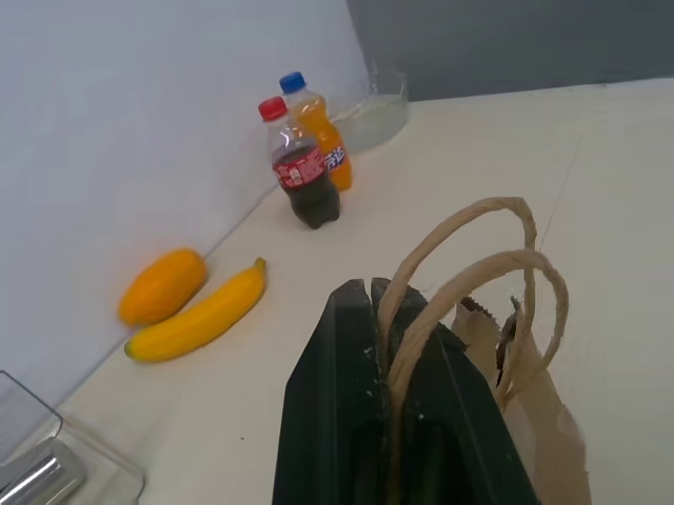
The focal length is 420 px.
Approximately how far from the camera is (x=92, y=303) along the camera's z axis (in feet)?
1.49

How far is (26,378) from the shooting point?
16.26 inches

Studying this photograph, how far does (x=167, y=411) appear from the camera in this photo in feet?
1.24

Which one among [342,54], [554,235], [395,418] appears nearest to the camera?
[395,418]

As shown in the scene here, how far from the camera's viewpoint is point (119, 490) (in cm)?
32.8

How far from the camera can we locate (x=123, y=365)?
45.1 cm

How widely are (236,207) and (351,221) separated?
0.610ft

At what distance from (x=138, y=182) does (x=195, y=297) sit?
14.8cm

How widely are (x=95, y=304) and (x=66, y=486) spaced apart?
189 millimetres

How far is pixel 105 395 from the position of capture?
425 mm

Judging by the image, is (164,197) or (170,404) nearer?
(170,404)

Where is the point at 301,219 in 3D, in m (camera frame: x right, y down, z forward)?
(-0.043, -0.045, 0.517)

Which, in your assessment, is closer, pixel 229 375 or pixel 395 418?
pixel 395 418

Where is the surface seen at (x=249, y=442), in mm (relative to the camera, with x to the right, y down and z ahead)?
(-68, 146, 323)

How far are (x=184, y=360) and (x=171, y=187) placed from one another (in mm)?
214

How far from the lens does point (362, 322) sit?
66 mm

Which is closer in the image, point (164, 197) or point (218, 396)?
point (218, 396)

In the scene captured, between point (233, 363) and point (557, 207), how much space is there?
13.33 inches

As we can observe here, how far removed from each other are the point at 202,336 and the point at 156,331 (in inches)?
1.91

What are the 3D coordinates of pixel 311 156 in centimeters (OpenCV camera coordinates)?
(-2.7, -11.0, 45.6)

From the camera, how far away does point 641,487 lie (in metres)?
0.21

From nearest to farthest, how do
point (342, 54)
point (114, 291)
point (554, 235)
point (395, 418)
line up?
point (395, 418)
point (554, 235)
point (114, 291)
point (342, 54)

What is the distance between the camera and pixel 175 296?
47.0cm
